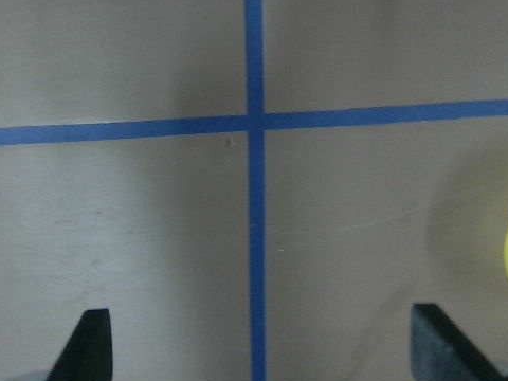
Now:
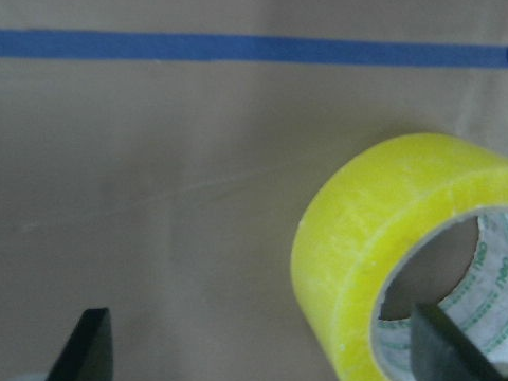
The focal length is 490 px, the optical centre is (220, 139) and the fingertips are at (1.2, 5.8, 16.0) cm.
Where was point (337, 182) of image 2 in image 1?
out of view
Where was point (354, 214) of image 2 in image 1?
out of view
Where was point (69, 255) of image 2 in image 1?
[364, 246]
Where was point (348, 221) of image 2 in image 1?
out of view
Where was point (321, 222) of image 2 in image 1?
out of view
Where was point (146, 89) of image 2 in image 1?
[414, 139]
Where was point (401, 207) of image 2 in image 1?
out of view
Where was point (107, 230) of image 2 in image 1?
[387, 229]
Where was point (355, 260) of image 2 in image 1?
out of view
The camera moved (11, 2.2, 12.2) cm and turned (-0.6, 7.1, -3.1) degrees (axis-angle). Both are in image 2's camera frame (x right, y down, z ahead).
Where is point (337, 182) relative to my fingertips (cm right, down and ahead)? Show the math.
Match in image 1: out of view, so can't triangulate
Depth by eye ≈ 20.7 cm
Right of the camera = (x − centre x) × depth / focal length = (337 − 220) × 20.7 / 490 = 4.9 cm
Down from the camera = (y − centre y) × depth / focal length = (182 − 139) × 20.7 / 490 = 1.8 cm
From the fingertips = (right, down, depth) − fingertips = (4.9, 1.8, 20.7) − (1.2, 5.8, 16.0) = (3.7, -4.0, 4.7) cm
Between the fingers? no
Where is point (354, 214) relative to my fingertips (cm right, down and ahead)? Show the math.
Match in image 1: out of view, so can't triangulate
Depth by eye ≈ 18.6 cm
Right of the camera = (x − centre x) × depth / focal length = (354 − 220) × 18.6 / 490 = 5.1 cm
Down from the camera = (y − centre y) × depth / focal length = (214 − 139) × 18.6 / 490 = 2.8 cm
From the fingertips = (right, down, depth) − fingertips = (5.1, 2.8, 18.6) − (1.2, 5.8, 16.0) = (3.9, -3.0, 2.6) cm
Between the fingers? no
